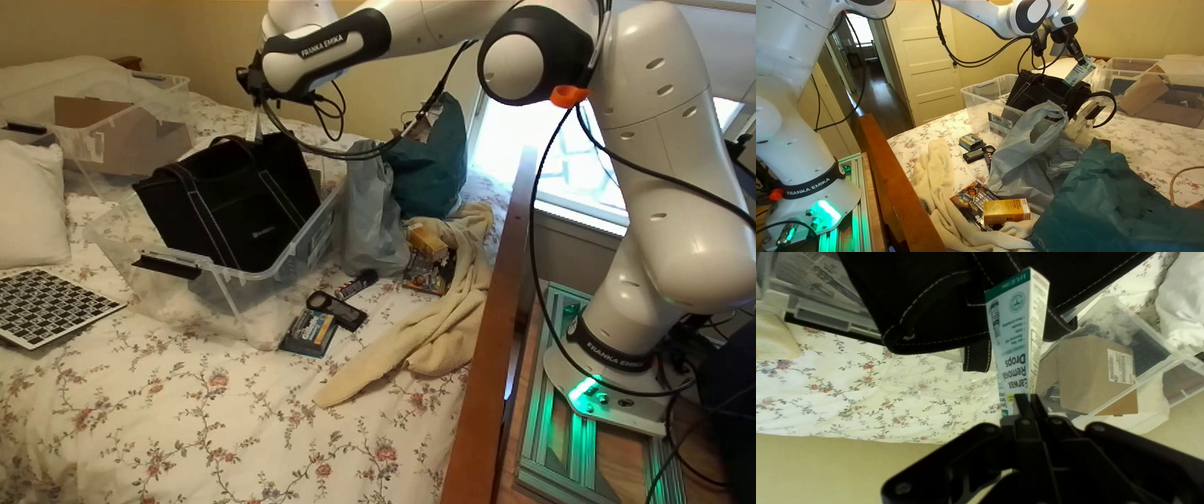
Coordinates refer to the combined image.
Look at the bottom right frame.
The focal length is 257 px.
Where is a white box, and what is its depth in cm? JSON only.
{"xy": [1013, 333], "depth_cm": 16.6}
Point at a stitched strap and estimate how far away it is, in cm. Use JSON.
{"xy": [977, 357], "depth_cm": 30.3}
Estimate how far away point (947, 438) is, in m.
1.044
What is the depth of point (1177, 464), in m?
0.095
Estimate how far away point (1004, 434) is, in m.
0.125
